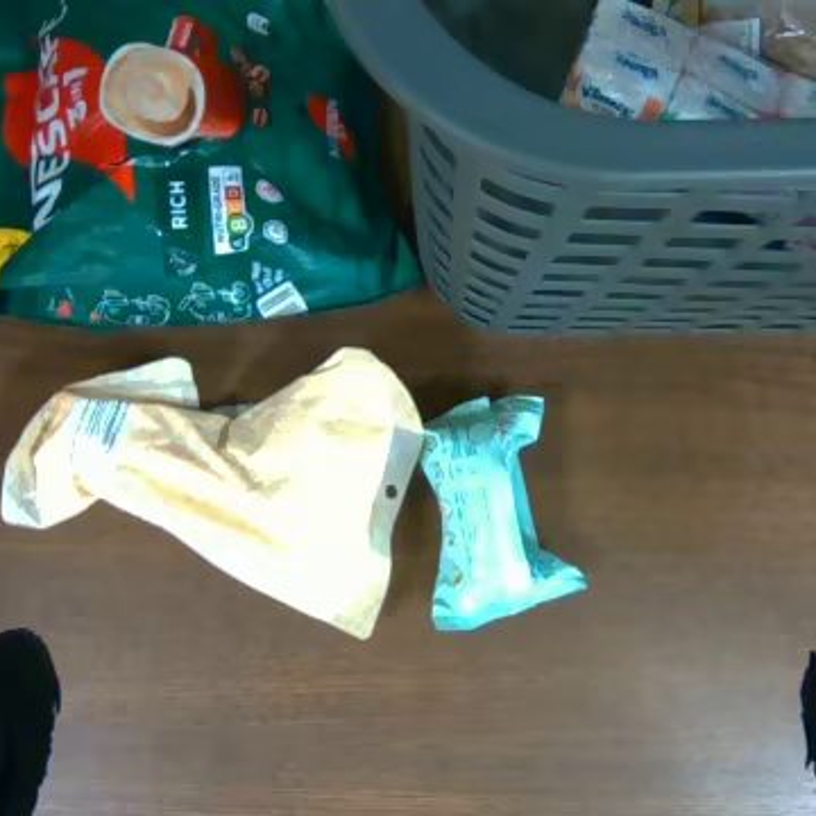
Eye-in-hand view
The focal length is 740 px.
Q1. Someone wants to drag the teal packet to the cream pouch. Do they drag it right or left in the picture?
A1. left

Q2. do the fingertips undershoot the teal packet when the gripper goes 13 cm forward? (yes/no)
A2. yes

